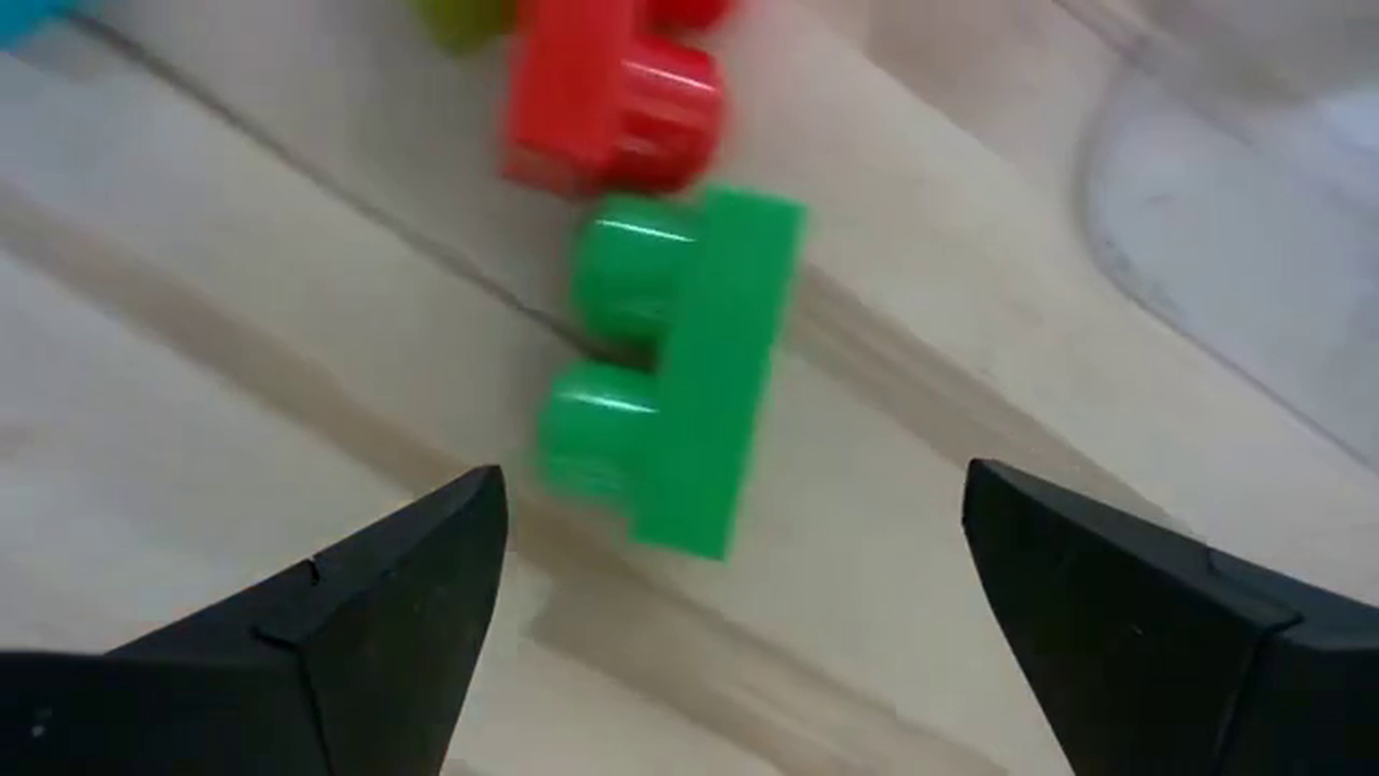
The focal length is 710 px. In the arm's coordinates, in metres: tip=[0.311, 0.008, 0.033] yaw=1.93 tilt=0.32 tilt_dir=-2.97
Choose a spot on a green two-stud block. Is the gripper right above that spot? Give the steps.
Green two-stud block: at (681, 266)
Spot straight below the gripper: (744, 487)
Offset right in the picture ≈ -0.010 m
Offset up in the picture ≈ 0.038 m
Picture right, in the arm's axes = (cos(yaw), sin(yaw)) = (cos(1.93), sin(1.93)) = (-0.352, 0.936)
Picture up, in the arm's axes = (-sin(yaw), cos(yaw)) = (-0.936, -0.352)
Move = offset right · picture right + offset up · picture up = -0.010 · (-0.352, 0.936) + 0.038 · (-0.936, -0.352) = (-0.032, -0.023) m
New position = tip + move = (0.311, 0.008) + (-0.032, -0.023) = (0.279, -0.015) m
Distance to move = √((-0.032)² + (-0.023)²) = 0.039 m
Lined up (within 0.02 m)? 0.039 ≥ 0.02, so no
